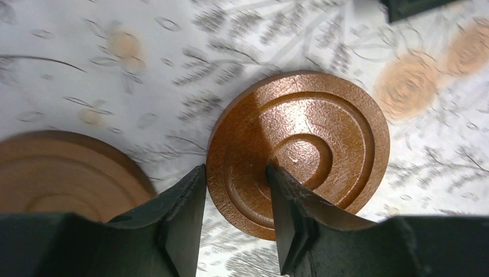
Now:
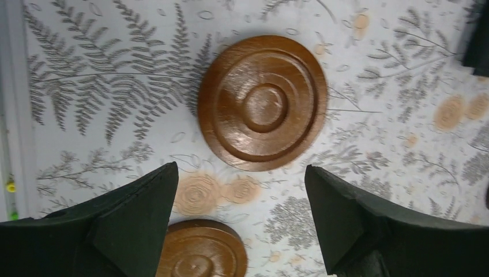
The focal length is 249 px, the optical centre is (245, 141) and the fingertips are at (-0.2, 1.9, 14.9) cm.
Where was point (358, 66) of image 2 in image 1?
[172, 104]
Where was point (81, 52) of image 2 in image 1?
out of view
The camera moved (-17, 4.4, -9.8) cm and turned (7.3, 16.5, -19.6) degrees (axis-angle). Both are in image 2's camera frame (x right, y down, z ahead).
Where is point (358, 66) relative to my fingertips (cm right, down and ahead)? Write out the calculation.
Match in image 1: (172, 104)
Lens distortion: small
Corrected for the turn = (172, 104) rotated by (-7.3, -16.5, 19.6) degrees = (102, 95)
Shift in x = 102 − 358 = -256 px
Pixels from centre = 102 − 245 = -143 px
Depth = (focal length × move right − pixels from centre × move ahead) / shift = (249 × (-17) − (-143) × (-9.8)) / (-256) = (-4233 − 1401.4) / (-256) = -5634.4 / (-256) = 22.0 cm
Right of the camera = (x − centre x) × depth / focal length = (358 − 245) × 22.0 / 249 = 10.0 cm
Down from the camera = (y − centre y) × depth / focal length = (66 − 141) × 22.0 / 249 = -6.6 cm
Offset = (right, down, depth) − fingertips = (10.0, -6.6, 22.0) − (-0.2, 1.9, 14.9) = (10.2, -8.5, 7.1) cm
Would the fingertips close on that exact spot? no
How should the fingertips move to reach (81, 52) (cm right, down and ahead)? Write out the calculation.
Match in image 1: out of view, so can't triangulate
Estimated depth ≈ 16.1 cm
Right of the camera ≈ -10.8 cm
Down from the camera ≈ -5.8 cm
Offset = (right, down, depth) − fingertips = (-10.8, -5.8, 16.1) − (-0.2, 1.9, 14.9) = (-10.6, -7.7, 1.2) cm
Would the fingertips close on that exact spot? no
